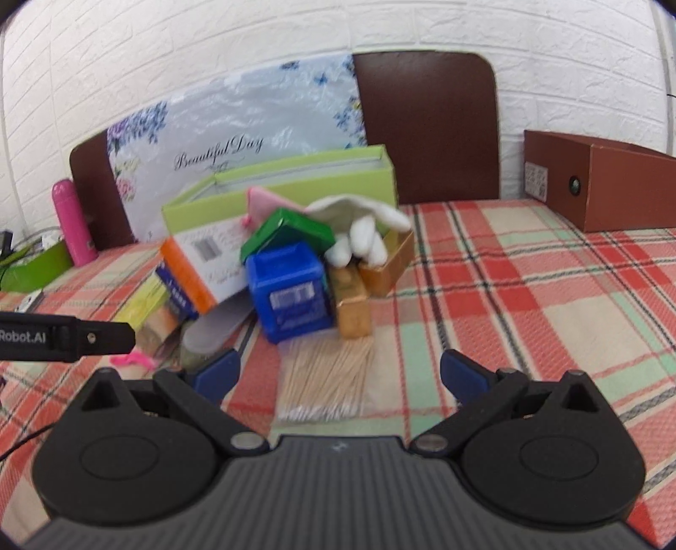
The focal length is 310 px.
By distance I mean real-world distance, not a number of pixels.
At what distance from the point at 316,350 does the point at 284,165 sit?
0.319m

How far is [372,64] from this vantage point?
0.373m

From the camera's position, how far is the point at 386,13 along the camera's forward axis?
345mm

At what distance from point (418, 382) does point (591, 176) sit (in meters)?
0.307

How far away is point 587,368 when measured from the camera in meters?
0.156

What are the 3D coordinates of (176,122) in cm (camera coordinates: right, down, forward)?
(-27.2, -25.6, 42.7)

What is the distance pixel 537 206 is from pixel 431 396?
0.348 metres

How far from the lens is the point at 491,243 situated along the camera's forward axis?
1.036 feet

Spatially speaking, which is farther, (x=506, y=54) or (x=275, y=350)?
(x=506, y=54)

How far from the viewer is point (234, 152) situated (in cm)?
45.1

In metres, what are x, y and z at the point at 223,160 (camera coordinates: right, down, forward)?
(-0.187, -0.185, 0.458)

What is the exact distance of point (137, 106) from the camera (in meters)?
0.434

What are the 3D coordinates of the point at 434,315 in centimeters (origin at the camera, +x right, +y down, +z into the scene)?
(7.4, 3.1, 23.8)

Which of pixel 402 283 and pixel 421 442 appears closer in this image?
pixel 421 442

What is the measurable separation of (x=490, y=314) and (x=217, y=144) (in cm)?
45.2

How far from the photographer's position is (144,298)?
0.269 meters

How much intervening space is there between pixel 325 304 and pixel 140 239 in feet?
1.692

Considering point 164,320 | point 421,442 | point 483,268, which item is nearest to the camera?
point 421,442

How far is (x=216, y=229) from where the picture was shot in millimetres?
260

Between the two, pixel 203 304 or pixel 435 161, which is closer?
pixel 203 304

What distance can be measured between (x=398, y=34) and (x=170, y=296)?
1.500ft

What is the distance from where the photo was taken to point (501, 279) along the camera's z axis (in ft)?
0.855

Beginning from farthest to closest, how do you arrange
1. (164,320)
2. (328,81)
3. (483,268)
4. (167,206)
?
(328,81) > (167,206) > (483,268) > (164,320)
